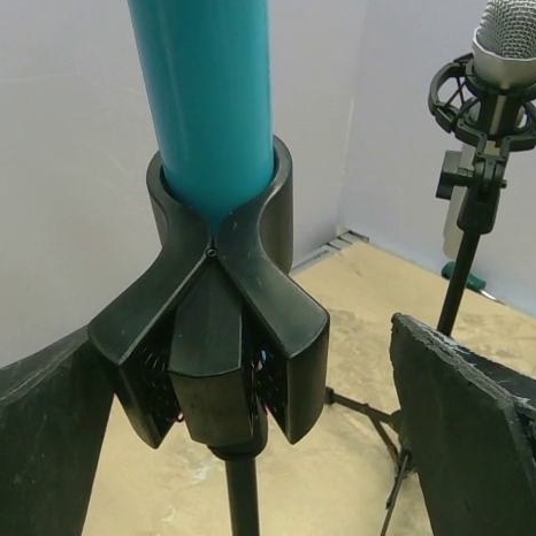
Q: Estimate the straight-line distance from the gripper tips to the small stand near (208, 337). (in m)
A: 0.04
